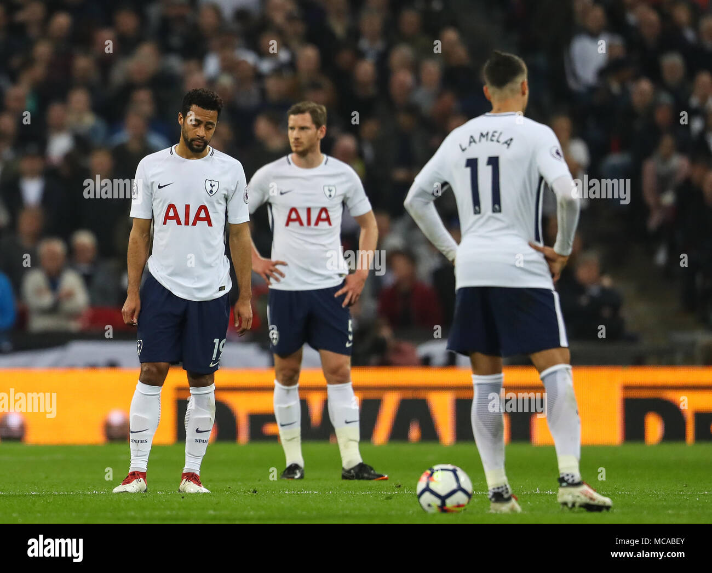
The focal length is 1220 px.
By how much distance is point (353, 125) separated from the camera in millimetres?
15875

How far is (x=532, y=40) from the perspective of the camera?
17609 mm

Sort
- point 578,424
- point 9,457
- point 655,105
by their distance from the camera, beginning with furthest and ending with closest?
1. point 655,105
2. point 9,457
3. point 578,424

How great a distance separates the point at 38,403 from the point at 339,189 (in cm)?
537

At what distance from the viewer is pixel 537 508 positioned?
6.16 metres

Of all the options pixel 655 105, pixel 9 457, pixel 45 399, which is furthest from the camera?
pixel 655 105

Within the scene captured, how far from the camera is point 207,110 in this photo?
23.1ft

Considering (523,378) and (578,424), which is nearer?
(578,424)

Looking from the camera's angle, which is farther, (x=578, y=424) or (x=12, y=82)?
(x=12, y=82)

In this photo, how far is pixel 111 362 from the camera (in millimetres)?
13008

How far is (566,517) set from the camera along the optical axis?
18.4ft

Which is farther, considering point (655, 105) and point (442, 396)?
point (655, 105)

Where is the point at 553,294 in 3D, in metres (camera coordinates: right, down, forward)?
(0.96, 0.04, 5.93)

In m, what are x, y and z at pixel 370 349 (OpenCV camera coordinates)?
(0.16, 0.69, 13.23)

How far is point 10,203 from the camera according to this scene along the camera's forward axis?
15.0 m

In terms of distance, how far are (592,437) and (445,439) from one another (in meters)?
1.54

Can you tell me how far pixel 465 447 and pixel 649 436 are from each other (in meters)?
2.13

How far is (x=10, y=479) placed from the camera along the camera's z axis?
852cm

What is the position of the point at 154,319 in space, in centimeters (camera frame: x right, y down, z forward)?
(-117, 19, 709)

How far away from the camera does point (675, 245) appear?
15297 millimetres

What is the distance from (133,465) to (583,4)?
1184cm

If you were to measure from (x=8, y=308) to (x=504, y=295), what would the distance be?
878 cm

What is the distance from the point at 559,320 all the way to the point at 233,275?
8452 mm
